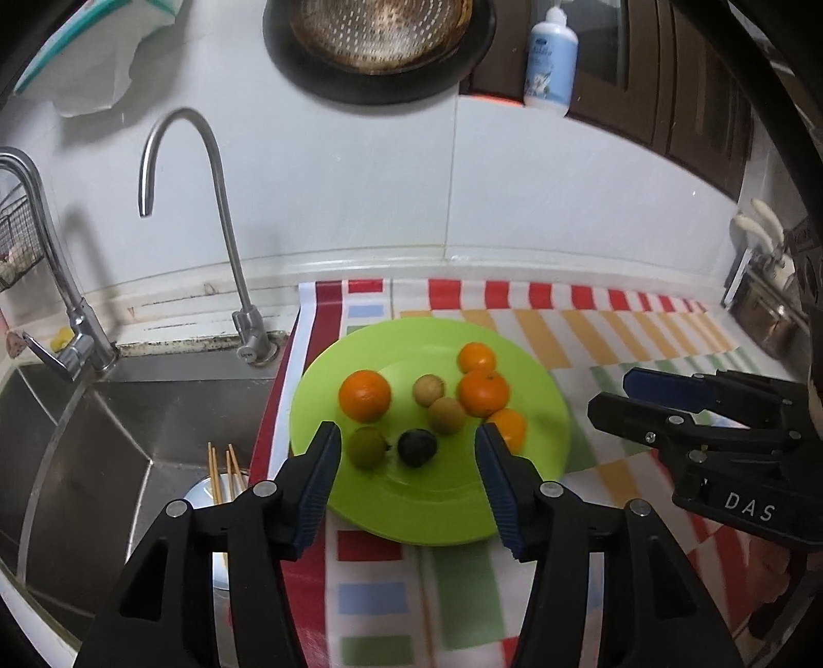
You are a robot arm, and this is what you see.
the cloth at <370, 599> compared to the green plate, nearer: cloth
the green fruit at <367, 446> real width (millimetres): 28
